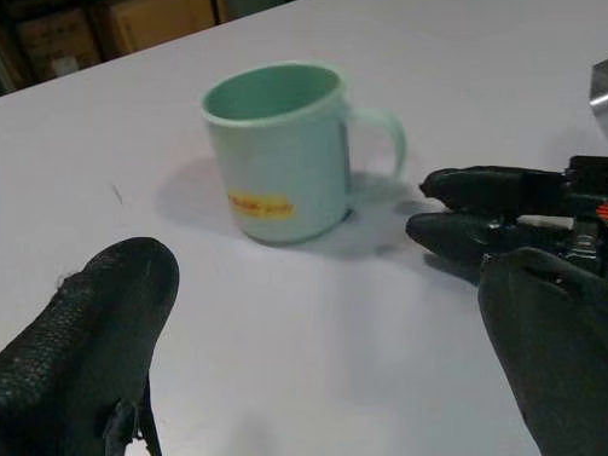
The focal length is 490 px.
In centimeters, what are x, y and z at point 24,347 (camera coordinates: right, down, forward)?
(-3.6, 1.5, 6.2)

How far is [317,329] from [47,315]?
0.19 metres

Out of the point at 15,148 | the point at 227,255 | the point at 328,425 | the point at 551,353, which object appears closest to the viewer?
the point at 551,353

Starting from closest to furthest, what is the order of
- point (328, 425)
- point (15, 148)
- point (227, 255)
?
point (328, 425) < point (227, 255) < point (15, 148)

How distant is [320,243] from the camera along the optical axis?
294mm

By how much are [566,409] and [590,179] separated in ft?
0.60

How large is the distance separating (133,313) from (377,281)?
0.20 metres

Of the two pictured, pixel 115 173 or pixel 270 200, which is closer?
pixel 270 200

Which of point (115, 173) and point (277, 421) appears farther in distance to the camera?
point (115, 173)

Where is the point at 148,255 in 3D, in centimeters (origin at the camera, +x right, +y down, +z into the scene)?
(-2.9, 0.5, 9.0)

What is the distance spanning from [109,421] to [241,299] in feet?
0.66

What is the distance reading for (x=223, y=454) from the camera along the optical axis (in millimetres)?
207

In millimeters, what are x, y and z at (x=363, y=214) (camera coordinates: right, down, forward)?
(36, -8, 309)

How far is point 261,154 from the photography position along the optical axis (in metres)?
0.26

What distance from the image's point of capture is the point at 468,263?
0.25m

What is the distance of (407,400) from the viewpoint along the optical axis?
216 millimetres

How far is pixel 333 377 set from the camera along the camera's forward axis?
0.747ft

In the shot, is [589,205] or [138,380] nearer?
[138,380]

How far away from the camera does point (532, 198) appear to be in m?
0.24

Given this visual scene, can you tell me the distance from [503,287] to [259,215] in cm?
20.1

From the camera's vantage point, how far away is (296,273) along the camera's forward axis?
28.0 centimetres

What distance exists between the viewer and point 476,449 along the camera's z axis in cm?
19.8

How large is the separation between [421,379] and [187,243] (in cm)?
16.2
